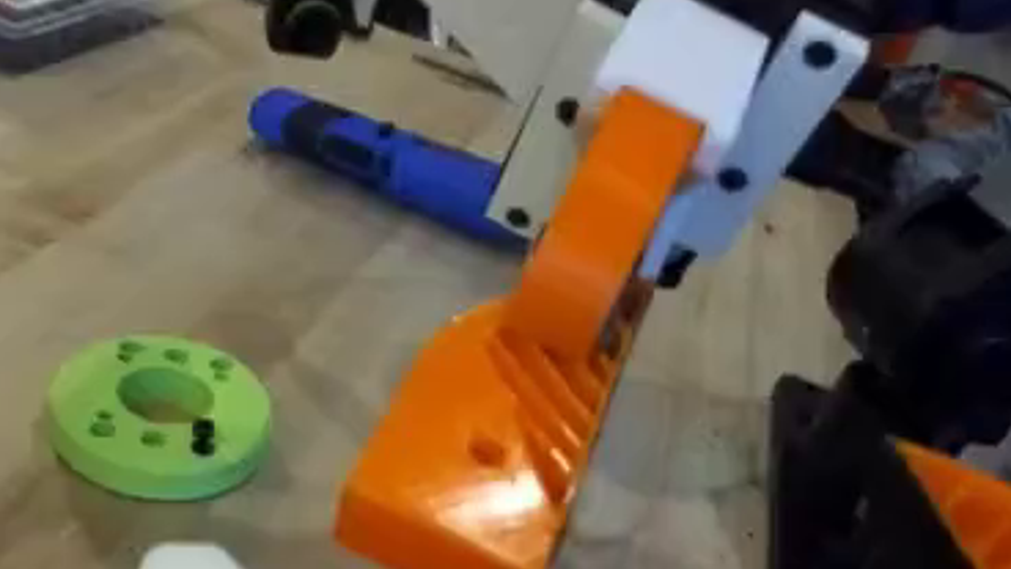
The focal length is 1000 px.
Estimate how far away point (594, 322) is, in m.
0.199
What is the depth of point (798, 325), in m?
0.667
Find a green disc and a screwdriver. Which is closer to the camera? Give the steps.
Green disc: at (160, 416), depth ≈ 42.1 cm
Screwdriver: at (372, 160), depth ≈ 63.2 cm
Comparison: 42.1 < 63.2
Answer: green disc
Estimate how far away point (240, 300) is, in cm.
51.6
